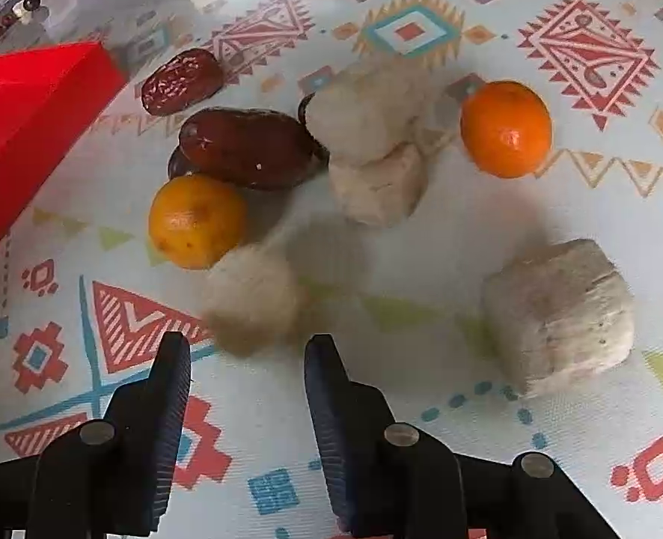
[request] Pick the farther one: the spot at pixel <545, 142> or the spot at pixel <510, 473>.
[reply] The spot at pixel <545, 142>
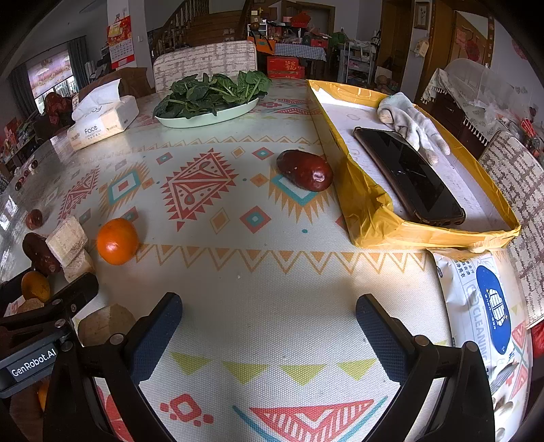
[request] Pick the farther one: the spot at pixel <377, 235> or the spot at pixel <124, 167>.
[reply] The spot at pixel <124, 167>
